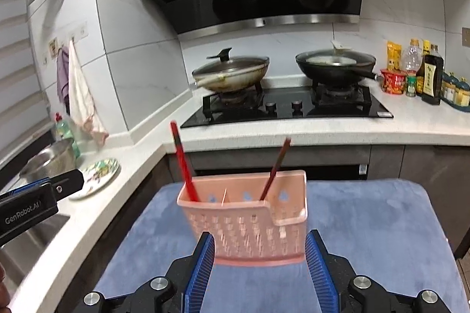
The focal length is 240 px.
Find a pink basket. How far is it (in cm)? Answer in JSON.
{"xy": [253, 232], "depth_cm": 34.4}
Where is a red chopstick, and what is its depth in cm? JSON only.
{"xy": [193, 196], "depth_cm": 37.1}
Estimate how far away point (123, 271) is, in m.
0.401
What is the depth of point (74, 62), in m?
0.577
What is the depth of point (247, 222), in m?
0.331
